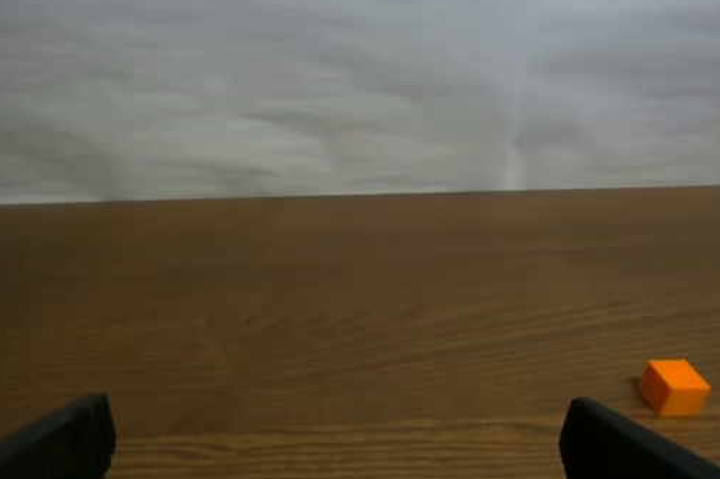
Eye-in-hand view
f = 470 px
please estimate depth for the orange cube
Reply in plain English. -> It's about 30.0 cm away.
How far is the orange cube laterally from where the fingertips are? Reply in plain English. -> 21.1 cm right, more or less.
